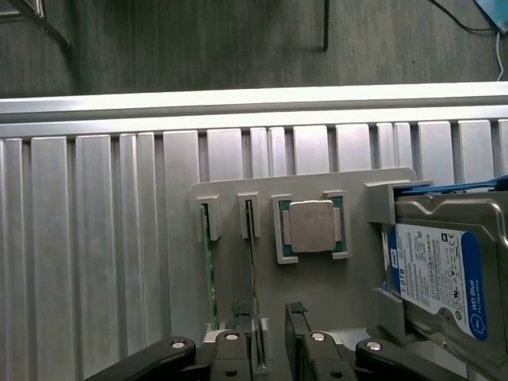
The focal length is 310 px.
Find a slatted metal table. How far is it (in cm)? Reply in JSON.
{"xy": [95, 253], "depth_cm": 27.8}
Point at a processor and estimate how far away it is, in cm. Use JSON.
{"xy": [311, 226], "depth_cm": 26.5}
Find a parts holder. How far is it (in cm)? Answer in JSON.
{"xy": [350, 314], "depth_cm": 27.9}
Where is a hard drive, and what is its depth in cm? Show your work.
Pixel: (436, 274)
Opposite edges: (447, 194), (447, 349)
Size in pixels = 349 - 194 = 155 px
Real size: about 9.9 cm
Depth = focal length * real size / size in pixels = 310 * 9.9 / 155 = 19.8 cm
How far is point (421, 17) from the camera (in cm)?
120.2
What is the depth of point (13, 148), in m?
0.279
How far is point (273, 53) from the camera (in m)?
1.155
